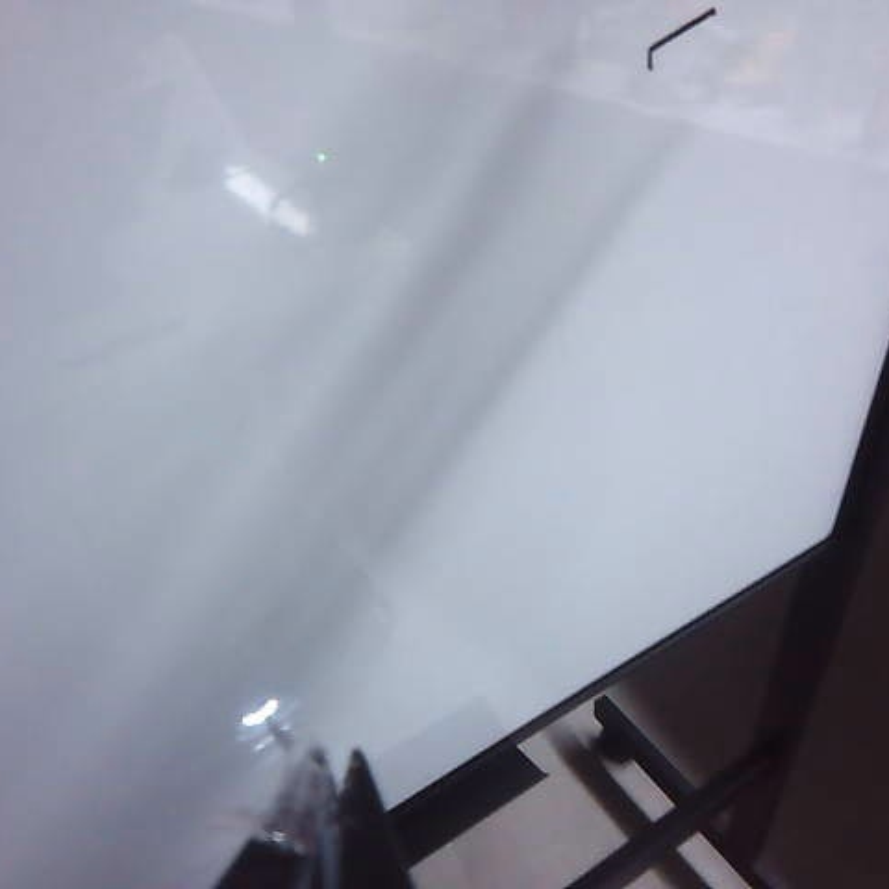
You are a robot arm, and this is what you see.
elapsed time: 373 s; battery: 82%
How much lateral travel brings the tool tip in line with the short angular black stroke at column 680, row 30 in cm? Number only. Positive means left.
-11.3
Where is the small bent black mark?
on the white surface
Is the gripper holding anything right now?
No, it doesn't appear to be holding anything.
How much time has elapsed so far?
The elapsed time is 373 seconds.
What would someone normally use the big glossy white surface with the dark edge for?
writing or drawing with markers
